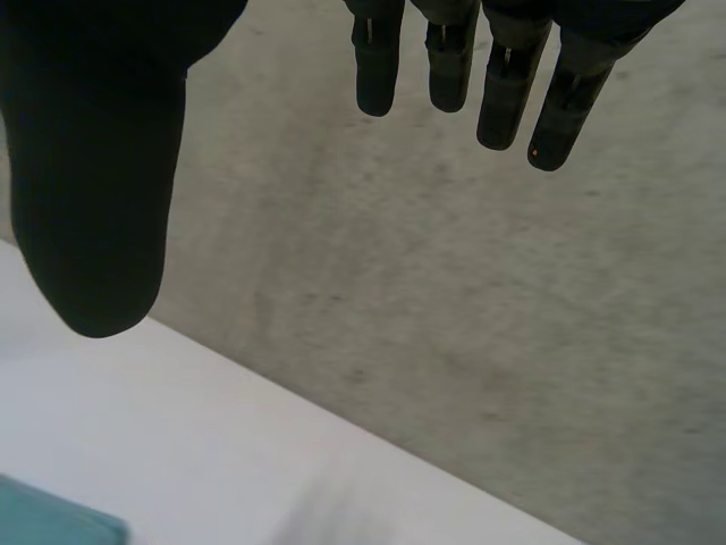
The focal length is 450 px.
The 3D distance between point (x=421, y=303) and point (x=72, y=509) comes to 0.460m.
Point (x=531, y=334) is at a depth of 0.621m.
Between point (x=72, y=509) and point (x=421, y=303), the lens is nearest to point (x=72, y=509).
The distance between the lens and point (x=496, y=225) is 0.619m.
